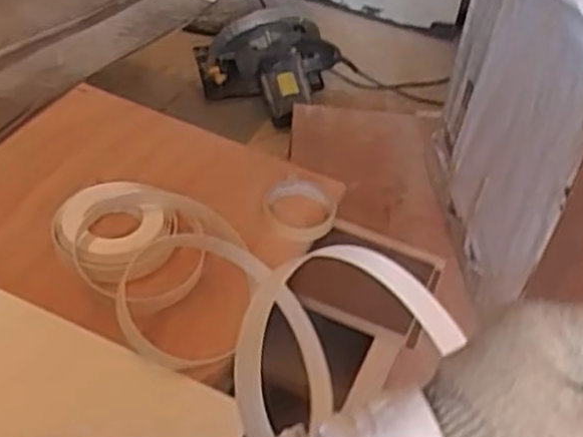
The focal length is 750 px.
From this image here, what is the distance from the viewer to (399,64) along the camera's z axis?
5.752ft

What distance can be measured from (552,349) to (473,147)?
2.968ft

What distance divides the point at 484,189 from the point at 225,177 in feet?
1.25

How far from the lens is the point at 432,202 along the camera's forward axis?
1.24 meters

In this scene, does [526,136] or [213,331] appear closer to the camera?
[213,331]

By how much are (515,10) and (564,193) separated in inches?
10.70

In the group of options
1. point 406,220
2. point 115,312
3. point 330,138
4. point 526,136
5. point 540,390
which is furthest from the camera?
point 330,138

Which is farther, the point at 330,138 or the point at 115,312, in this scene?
the point at 330,138

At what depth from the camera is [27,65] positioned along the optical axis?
1.05m

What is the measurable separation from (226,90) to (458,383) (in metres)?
1.41

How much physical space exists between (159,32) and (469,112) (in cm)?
52.1

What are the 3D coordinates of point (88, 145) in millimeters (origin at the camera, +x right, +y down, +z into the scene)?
(-268, -97, 979)

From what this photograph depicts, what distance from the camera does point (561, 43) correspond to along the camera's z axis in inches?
33.55

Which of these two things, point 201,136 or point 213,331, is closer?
point 213,331

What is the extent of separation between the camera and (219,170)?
921mm

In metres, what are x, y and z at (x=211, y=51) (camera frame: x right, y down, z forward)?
(-0.173, -0.361, 1.586)

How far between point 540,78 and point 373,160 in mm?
458

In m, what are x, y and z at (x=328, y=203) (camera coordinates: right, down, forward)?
(0.044, -0.019, 0.904)

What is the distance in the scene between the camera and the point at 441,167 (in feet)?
4.09

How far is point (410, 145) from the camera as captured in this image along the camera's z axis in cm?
135.3

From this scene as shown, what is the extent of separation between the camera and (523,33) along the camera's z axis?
949mm

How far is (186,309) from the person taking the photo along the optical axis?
2.681ft

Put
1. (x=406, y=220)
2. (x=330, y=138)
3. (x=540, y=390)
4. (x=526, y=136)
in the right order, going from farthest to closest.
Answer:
(x=330, y=138), (x=406, y=220), (x=526, y=136), (x=540, y=390)
